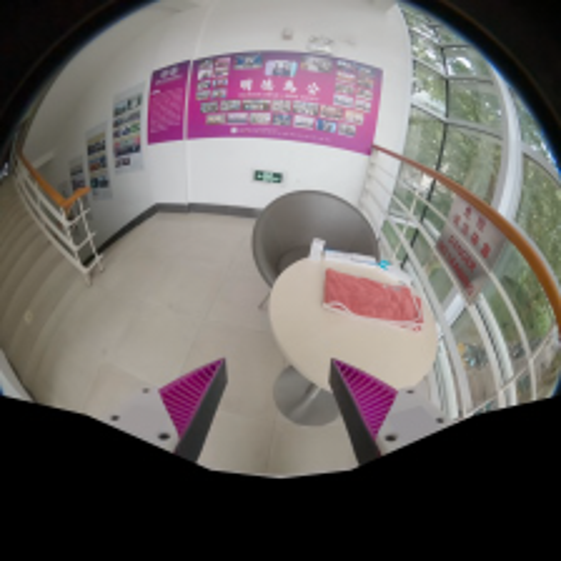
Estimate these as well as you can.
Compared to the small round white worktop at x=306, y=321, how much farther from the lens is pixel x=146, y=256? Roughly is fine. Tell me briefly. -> Roughly 1.4 meters.
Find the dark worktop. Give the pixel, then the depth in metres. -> The camera can't see the dark worktop from here.
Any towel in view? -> yes
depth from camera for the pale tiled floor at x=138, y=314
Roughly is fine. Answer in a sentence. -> That's 1.4 meters.
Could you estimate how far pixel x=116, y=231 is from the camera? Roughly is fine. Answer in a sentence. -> It's about 3.0 meters away.
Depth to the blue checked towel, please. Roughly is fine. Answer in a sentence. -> I'd need a view that shows the blue checked towel, and this one doesn't.
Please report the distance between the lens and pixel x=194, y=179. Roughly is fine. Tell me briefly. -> About 2.5 meters.
